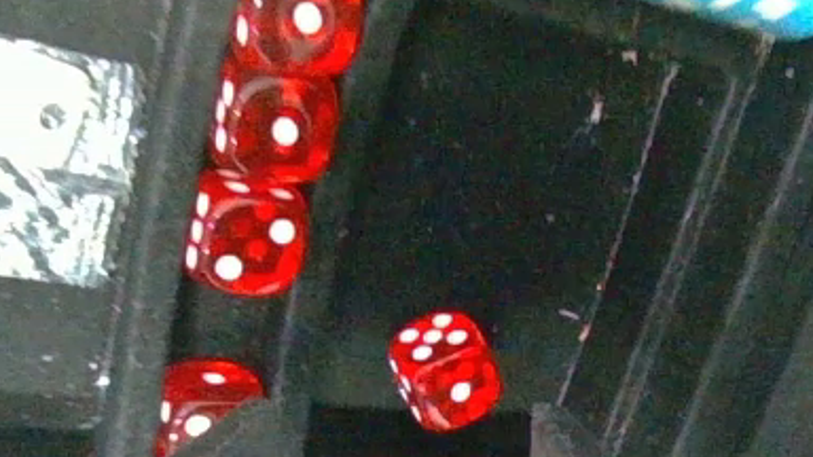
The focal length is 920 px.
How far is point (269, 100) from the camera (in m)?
0.146
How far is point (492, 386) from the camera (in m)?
0.185
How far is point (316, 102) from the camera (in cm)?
14.8
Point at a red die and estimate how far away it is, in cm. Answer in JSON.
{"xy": [441, 358], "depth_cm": 18.2}
